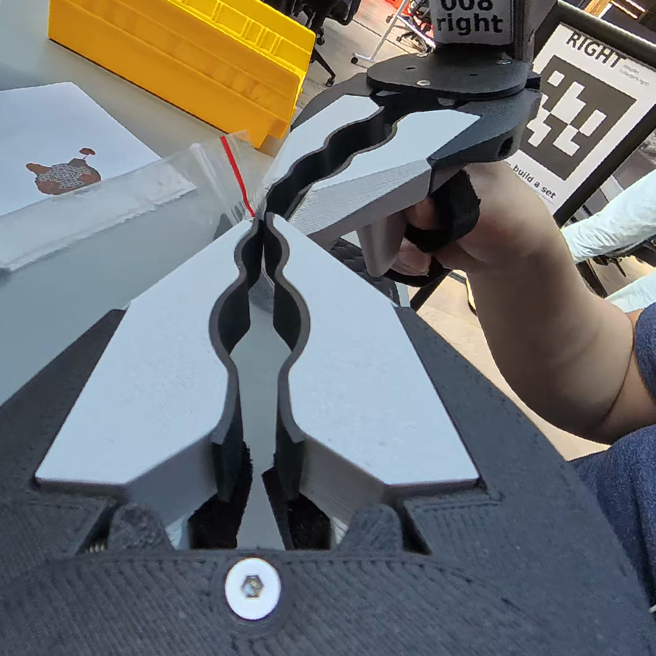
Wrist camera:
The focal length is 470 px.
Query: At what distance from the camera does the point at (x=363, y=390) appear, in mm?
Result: 81 millimeters
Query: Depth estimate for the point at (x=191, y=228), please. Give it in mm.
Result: 383 millimeters
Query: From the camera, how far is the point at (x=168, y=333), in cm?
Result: 8.7 centimeters
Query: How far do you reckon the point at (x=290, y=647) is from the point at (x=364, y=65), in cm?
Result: 471.8 centimeters
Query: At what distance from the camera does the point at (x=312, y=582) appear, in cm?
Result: 5.5 centimeters
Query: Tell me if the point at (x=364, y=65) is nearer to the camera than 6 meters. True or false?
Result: True
